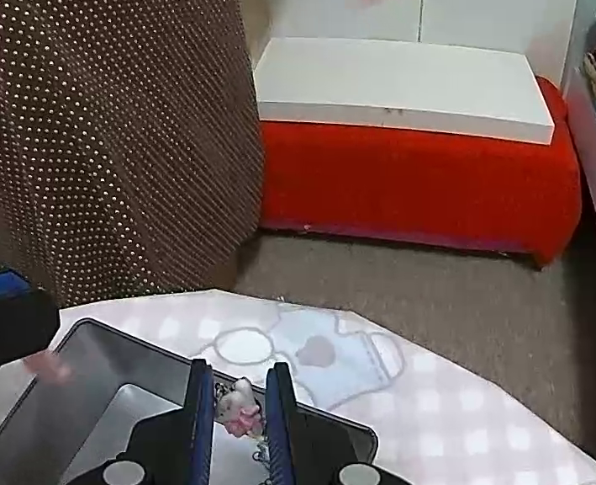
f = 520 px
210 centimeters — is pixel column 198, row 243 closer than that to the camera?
yes
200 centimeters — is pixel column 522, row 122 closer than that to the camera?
yes
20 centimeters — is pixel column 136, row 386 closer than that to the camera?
no
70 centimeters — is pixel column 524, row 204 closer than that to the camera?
no
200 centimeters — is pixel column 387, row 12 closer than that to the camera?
yes
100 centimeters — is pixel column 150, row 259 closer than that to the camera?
yes
